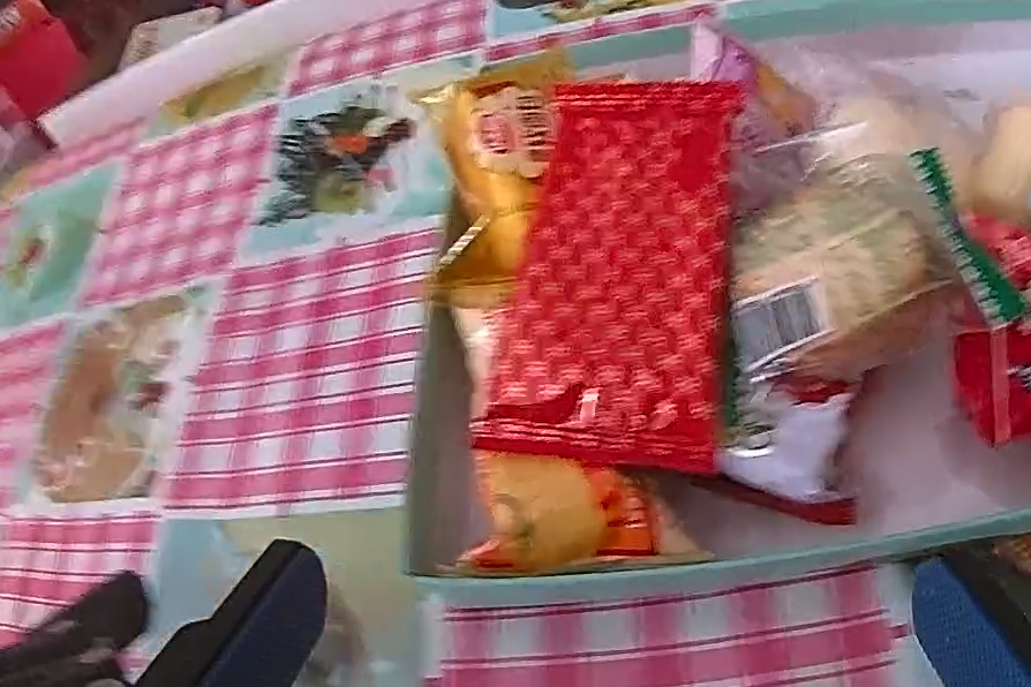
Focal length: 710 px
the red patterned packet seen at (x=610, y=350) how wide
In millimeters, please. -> ~54 mm
